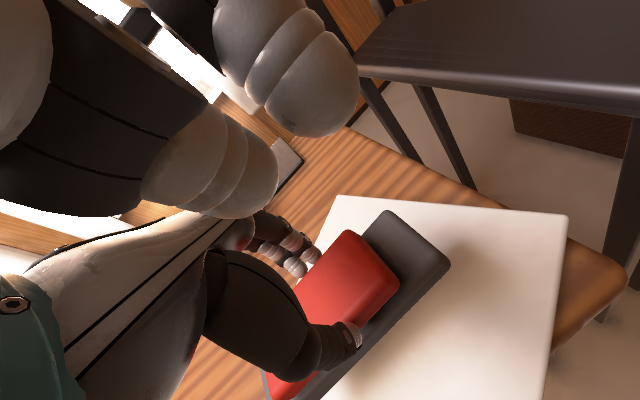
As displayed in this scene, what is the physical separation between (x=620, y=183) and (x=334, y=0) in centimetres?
162.1

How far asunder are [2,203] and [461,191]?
1.897m

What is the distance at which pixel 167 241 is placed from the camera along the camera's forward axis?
0.228 ft

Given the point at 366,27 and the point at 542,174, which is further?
the point at 366,27

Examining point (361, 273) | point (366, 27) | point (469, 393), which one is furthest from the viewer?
point (366, 27)

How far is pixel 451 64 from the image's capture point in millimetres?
305

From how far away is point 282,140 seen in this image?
0.619 meters

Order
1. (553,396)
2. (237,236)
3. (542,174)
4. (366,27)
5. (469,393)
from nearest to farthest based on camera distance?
(237,236) < (469,393) < (553,396) < (542,174) < (366,27)

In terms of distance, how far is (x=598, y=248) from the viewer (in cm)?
70.2

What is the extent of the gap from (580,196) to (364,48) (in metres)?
0.857

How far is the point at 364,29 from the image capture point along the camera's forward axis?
5.018 feet

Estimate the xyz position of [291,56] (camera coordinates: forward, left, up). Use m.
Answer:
(0.028, 0.003, 0.017)

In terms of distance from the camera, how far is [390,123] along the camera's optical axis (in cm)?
62.7

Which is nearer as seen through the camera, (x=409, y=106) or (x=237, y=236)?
(x=237, y=236)

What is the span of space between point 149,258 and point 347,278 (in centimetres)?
12.4

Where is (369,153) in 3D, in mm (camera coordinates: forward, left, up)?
(398, -81, 76)

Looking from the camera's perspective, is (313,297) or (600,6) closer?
(313,297)

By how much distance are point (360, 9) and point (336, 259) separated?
176.8 centimetres

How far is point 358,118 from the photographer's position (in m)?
1.830

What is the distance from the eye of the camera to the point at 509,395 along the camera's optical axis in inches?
6.55

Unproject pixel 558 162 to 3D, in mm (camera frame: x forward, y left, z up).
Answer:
(871, -852, 134)

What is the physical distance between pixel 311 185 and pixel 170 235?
387mm

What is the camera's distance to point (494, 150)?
1.042m
